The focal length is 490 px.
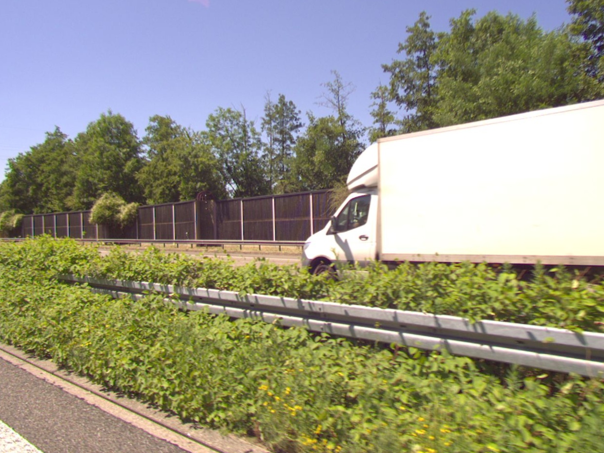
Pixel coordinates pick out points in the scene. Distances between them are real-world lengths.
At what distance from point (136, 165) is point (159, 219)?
12.7m

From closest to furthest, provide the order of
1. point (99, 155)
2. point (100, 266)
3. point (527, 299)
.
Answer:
point (527, 299), point (100, 266), point (99, 155)

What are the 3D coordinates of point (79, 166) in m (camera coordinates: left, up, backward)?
(28.57, 7.50, -63.43)

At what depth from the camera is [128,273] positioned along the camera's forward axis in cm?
732

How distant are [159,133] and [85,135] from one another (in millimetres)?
16746

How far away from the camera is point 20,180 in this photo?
74.0 metres

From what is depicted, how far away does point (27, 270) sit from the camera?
9.07 metres

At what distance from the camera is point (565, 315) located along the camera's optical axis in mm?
3526

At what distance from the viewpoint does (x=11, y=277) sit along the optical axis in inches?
392

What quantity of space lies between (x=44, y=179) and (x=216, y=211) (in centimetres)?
3664

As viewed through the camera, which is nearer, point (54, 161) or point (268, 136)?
point (268, 136)

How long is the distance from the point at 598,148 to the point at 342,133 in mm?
26738

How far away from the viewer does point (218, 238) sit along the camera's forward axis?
4014 cm

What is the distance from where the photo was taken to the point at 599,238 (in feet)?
22.6

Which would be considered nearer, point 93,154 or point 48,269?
point 48,269

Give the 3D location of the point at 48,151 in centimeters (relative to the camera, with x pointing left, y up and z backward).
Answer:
(3385, 969, -6606)

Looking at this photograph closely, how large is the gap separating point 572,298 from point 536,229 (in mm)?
4345

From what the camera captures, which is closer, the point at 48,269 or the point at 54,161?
the point at 48,269

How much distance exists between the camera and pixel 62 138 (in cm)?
6698

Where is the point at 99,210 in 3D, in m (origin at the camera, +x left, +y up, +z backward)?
(20.48, 1.63, -49.89)

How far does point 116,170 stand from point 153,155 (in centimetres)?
590

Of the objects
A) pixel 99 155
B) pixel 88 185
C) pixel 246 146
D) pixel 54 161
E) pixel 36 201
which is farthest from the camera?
pixel 36 201

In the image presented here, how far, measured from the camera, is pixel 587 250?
701 cm
